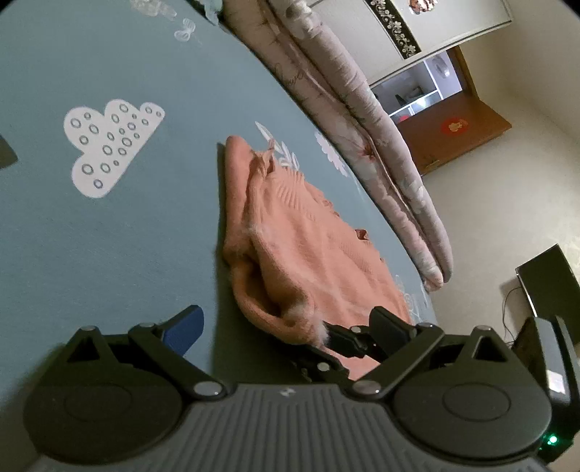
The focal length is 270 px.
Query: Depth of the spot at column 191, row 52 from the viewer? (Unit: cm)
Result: 30.4
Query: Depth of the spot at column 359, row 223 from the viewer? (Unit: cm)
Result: 60.7
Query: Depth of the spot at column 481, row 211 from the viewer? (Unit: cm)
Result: 180.7
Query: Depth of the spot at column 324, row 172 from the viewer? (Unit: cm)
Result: 53.6
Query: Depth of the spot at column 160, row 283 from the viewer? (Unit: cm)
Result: 15.4
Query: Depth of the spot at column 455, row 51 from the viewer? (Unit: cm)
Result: 186.6
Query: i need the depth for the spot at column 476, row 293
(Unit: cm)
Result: 154.9
